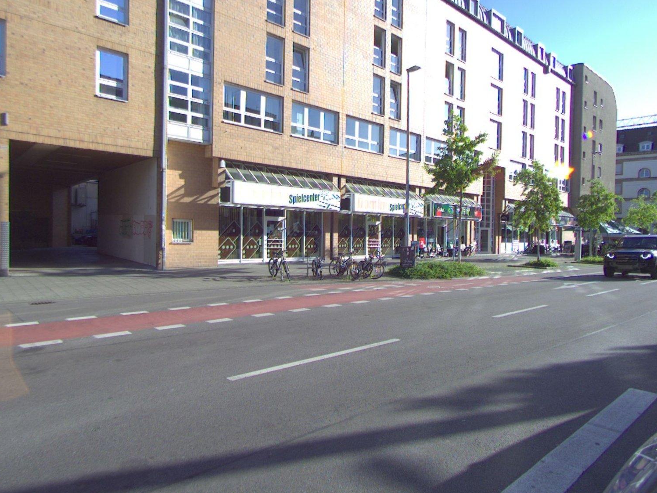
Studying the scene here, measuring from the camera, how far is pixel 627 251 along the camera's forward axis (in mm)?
20277

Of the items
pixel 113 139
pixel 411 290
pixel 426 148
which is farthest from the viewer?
pixel 426 148

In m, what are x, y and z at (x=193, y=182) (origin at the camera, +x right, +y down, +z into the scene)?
(-5.90, -2.70, 18.61)

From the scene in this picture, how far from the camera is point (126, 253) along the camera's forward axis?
1951 centimetres

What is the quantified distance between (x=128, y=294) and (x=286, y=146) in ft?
39.1

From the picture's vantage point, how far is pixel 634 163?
7499 centimetres

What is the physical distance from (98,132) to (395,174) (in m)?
17.3

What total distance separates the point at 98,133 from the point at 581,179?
48.8 metres

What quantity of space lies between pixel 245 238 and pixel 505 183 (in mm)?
25937

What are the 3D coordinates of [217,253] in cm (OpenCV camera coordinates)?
(-506, 28, 1951)

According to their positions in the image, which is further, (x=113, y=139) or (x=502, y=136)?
(x=502, y=136)

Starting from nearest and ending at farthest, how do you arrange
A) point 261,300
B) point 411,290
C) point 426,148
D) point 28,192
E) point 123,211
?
point 261,300, point 411,290, point 123,211, point 28,192, point 426,148

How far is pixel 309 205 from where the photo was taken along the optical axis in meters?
21.8

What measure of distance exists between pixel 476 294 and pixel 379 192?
1377cm

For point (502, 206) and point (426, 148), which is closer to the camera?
point (426, 148)

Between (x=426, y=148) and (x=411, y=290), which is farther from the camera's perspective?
(x=426, y=148)

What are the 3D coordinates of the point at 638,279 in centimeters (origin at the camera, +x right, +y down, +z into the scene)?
(1216, 124, 1811)

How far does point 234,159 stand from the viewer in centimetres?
2007

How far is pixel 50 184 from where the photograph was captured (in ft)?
91.6

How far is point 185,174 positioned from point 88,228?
67.5ft

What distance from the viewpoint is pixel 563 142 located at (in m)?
46.1

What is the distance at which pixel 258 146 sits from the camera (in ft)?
65.9

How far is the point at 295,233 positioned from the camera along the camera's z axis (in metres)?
23.0
